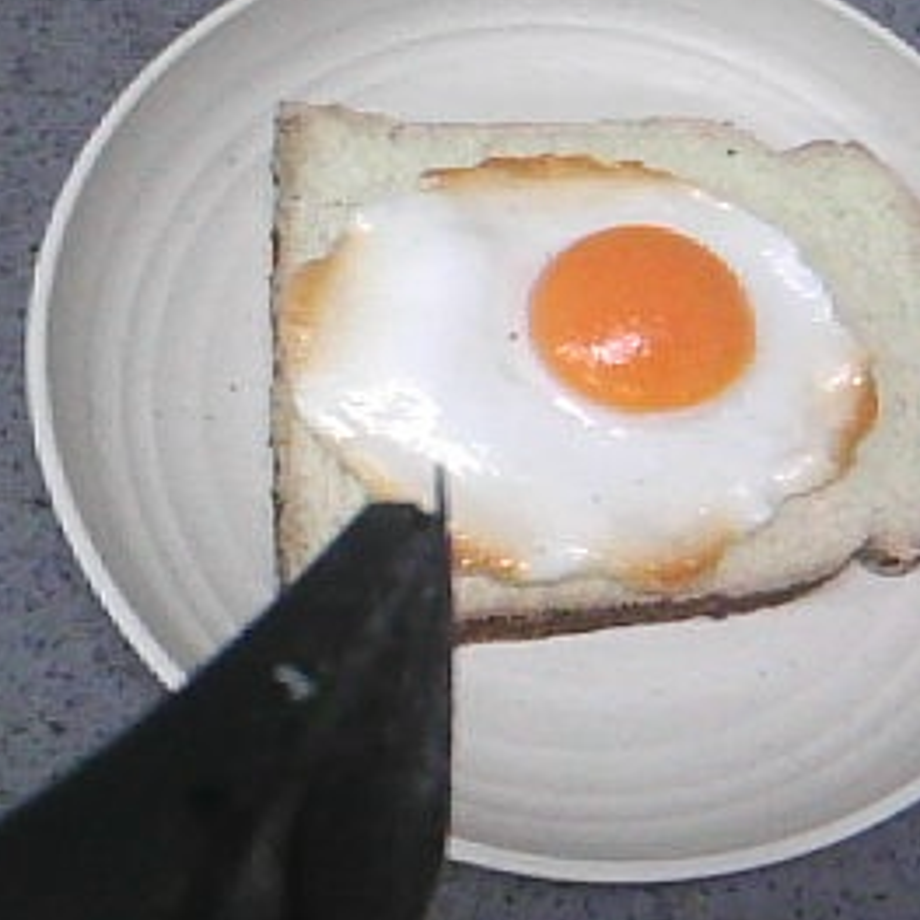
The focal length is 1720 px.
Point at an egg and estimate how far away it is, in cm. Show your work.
Location: (585, 348)
Edges: (412, 190), (738, 532)
Size in pixels = sqrt((738 - 412)**2 + (532 - 190)**2) = 472 px
Physical size ~ 8.8 cm
Depth = focal length * physical size / size in pixels = 1720 * 8.8 / 472 = 32.1 cm
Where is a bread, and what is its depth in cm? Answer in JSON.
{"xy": [858, 225], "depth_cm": 34.8}
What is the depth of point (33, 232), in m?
0.331
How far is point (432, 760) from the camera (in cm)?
10.7
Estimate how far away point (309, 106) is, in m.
0.339
